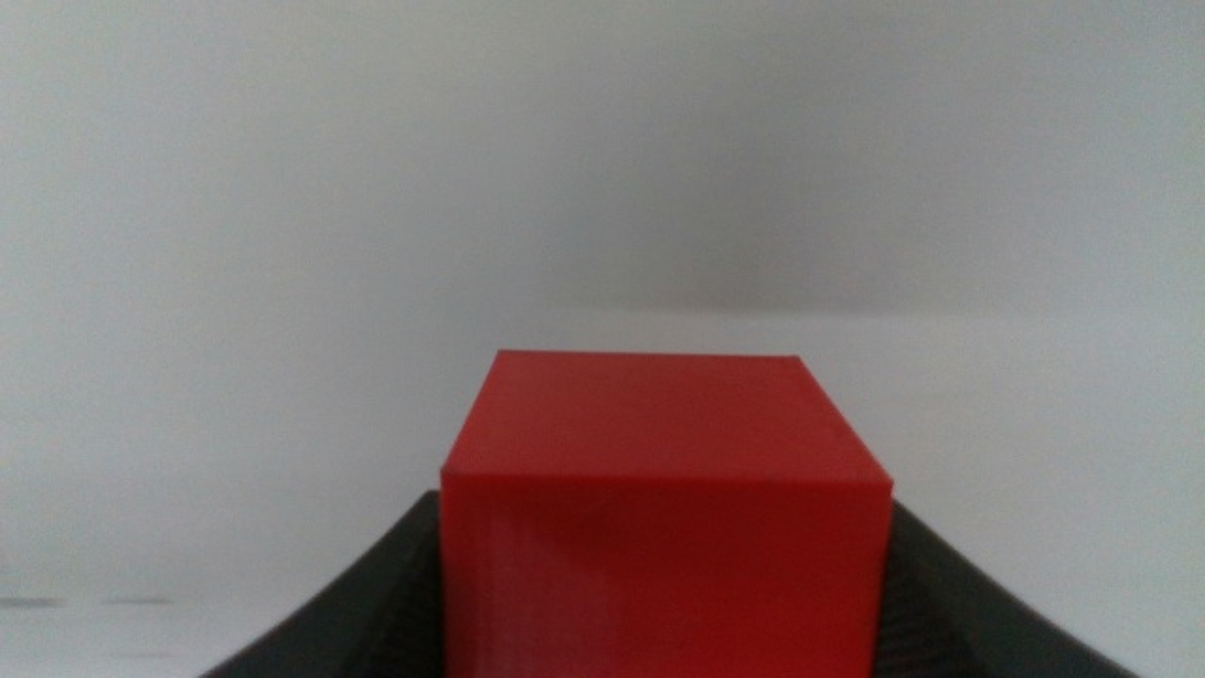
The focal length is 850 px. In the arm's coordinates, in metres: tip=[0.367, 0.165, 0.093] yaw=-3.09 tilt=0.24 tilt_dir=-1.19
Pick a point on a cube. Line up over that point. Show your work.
Cube: pixel (663, 509)
Spot straight below the gripper: (650, 564)
Gap right in the image ≈ 0.002 m
Gap up in the image ≈ 0.012 m
Image right, in the arm's axes = (cos(yaw), sin(yaw)) = (cos(-3.09), sin(-3.09)) = (-0.999, -0.052)
Image up, in the arm's axes = (-sin(yaw), cos(yaw)) = (0.052, -0.999)
Move = gap right × image right + gap up × image up = 0.002 × (-0.999, -0.052) + 0.012 × (0.052, -0.999) = (-0.001, -0.012) m
New position = tip + move = (0.367, 0.165) + (-0.001, -0.012) = (0.366, 0.153) m
Length of the move = √((-0.001)² + (-0.012)²) = 0.012 m
Lined up before the move (within 0.02 m)? 0.012 < 0.02, so yes
